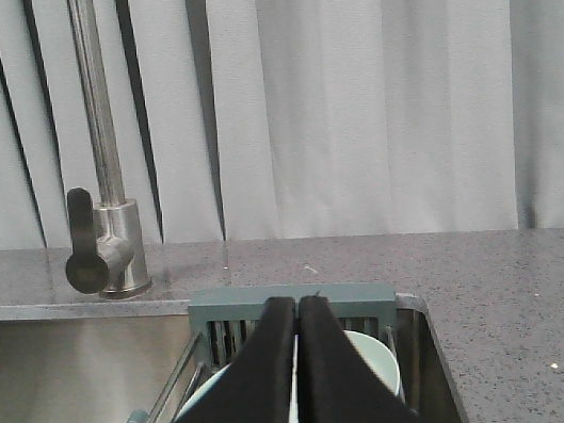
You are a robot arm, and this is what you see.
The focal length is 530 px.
Report the depth value at point x=547, y=356. Give it in meters. Just the number.
Answer: 0.373
How far into the scene is point x=532, y=217, counting from the camera in meters? Just the number.
Answer: 0.668
Measure how far point x=547, y=356 and point x=374, y=20 are from each other. Give it in meters. Just the number.
Answer: 0.415
How far back from the lens is point x=320, y=153 in meters? Just the number.
Answer: 0.670
Given 2 metres, is point x=515, y=115 nearer the camera than that? Return a boolean.
Answer: true
What is the distance between the camera and point x=199, y=240 in meters? Just the number.
Answer: 0.703
What depth would a depth sensor at the camera report for point x=374, y=20 in meters? Just the number.
Answer: 0.614
Camera-to-point x=406, y=131 range in meters? Just the number.
Answer: 0.665
